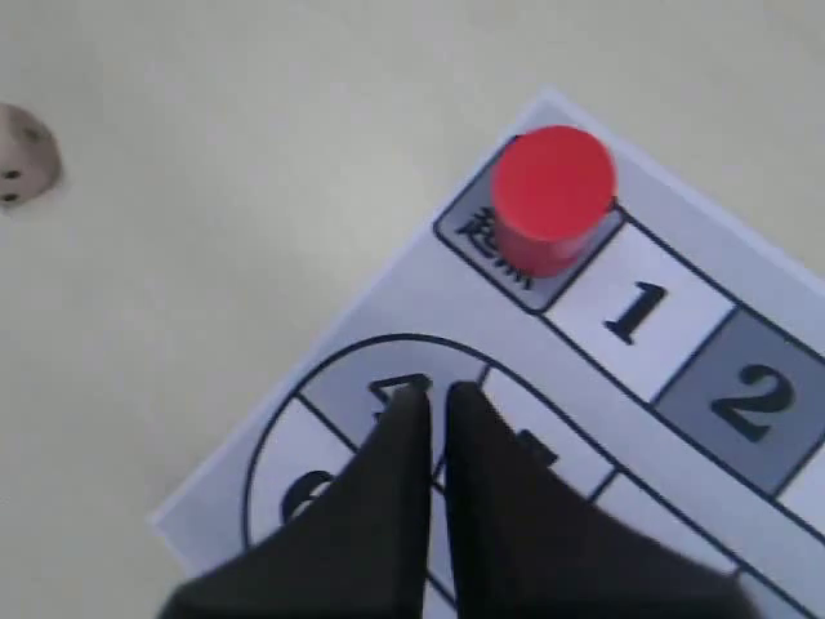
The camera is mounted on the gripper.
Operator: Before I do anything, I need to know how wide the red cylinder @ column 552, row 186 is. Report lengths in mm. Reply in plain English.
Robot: Roughly 32 mm.
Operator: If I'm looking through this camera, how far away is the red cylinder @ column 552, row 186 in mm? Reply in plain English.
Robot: Maybe 177 mm.
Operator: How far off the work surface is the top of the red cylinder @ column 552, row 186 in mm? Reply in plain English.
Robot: Its top is 55 mm up.
